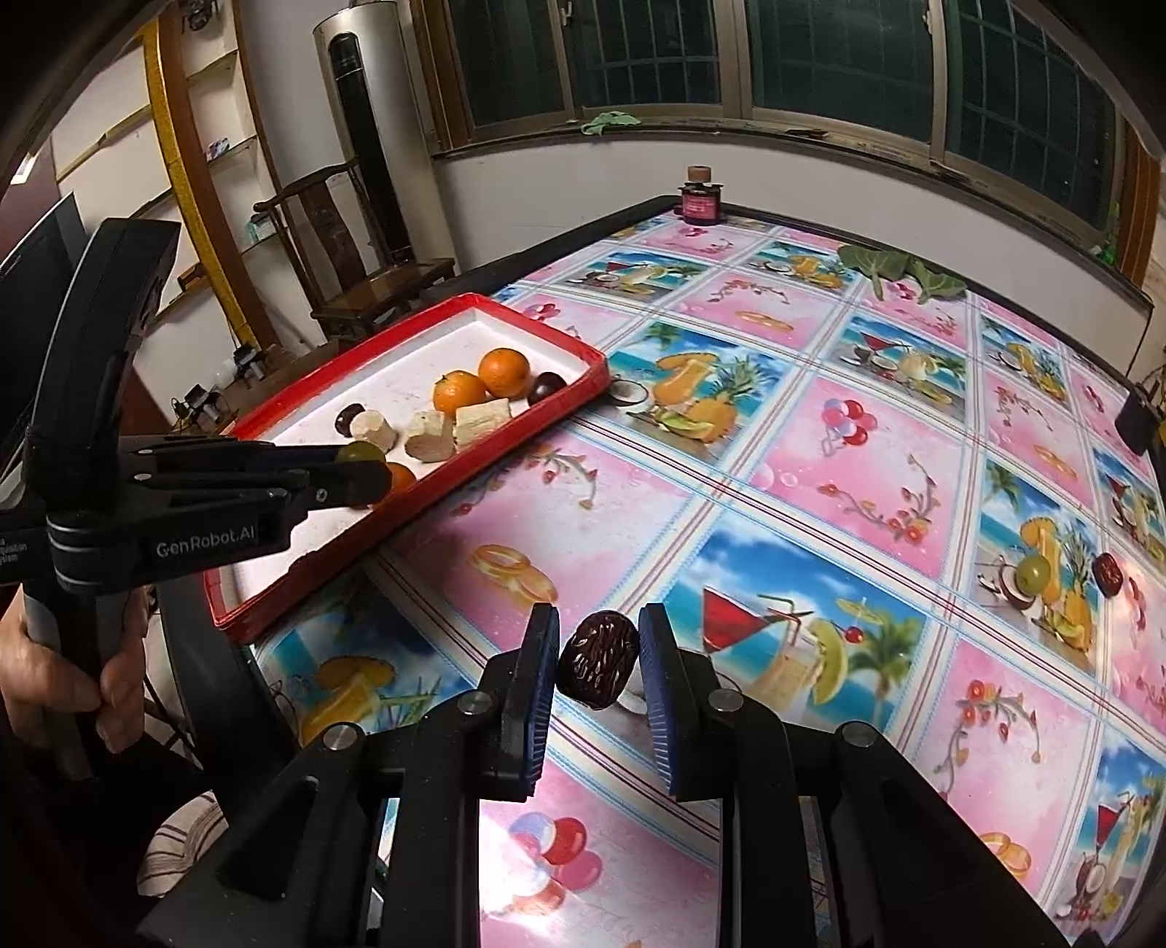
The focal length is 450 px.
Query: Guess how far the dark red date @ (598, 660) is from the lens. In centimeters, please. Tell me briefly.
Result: Along the camera's viewing axis, the dark red date @ (598, 660) is 11.1 cm out.
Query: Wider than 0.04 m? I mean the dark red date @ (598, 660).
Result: No
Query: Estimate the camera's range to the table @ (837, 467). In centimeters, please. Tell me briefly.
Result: The distance from the camera to the table @ (837, 467) is 24.2 cm.
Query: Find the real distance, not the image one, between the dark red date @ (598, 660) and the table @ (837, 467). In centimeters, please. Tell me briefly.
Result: The 3D distance between the dark red date @ (598, 660) and the table @ (837, 467) comes to 20.5 cm.
